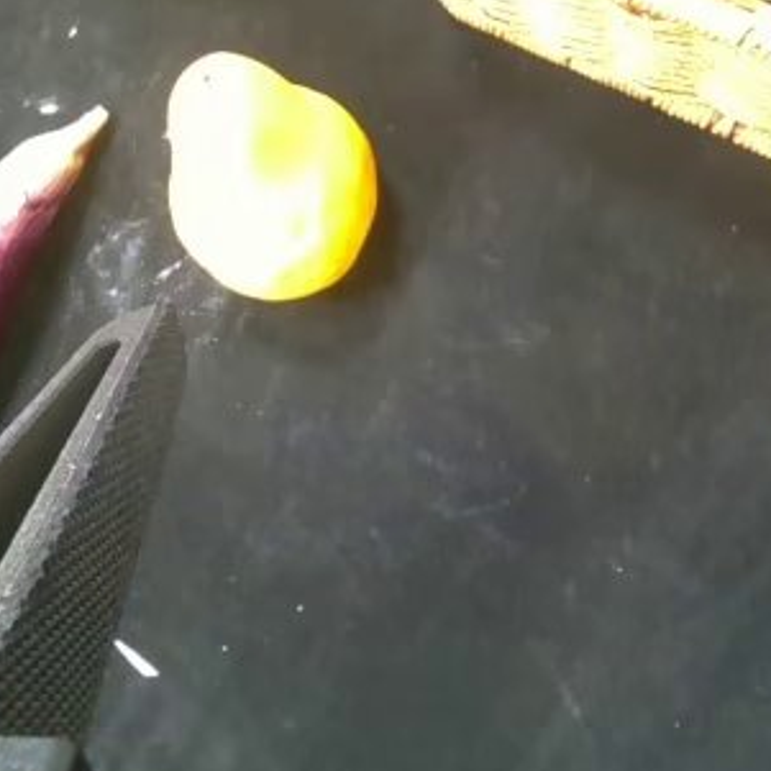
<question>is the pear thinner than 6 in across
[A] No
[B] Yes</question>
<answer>B</answer>
